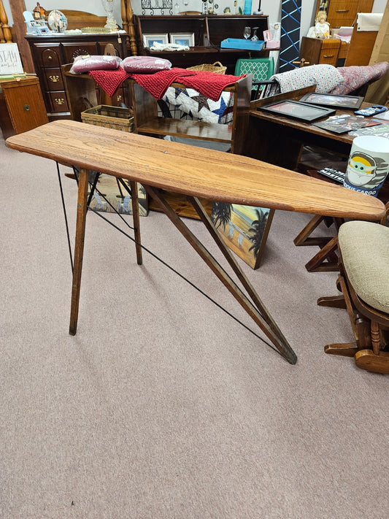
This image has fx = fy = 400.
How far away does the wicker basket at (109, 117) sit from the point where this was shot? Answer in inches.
Approximately 95.2 in
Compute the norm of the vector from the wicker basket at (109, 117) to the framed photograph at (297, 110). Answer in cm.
Approximately 112.6 cm
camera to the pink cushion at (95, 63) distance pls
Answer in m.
Approximately 2.344 m
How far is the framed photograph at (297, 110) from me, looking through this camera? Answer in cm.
Approximately 229.9 cm
